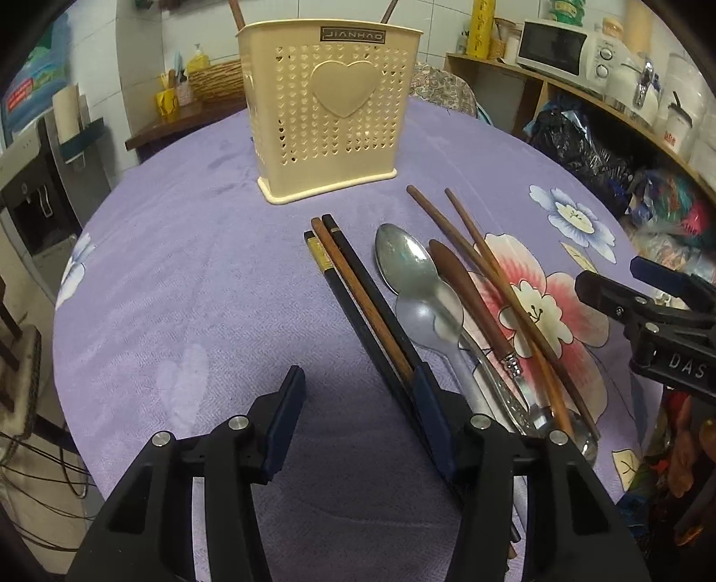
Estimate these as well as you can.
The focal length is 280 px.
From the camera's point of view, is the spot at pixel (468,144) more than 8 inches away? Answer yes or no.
yes
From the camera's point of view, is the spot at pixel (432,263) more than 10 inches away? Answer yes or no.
no
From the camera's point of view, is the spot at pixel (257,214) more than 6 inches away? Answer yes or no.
yes
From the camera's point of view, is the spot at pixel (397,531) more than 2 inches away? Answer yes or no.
yes
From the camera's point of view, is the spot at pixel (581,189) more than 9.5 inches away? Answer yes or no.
yes
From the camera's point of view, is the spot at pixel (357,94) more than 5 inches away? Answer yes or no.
yes
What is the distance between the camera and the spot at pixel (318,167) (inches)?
8.3
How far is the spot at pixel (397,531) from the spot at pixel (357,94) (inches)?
10.7
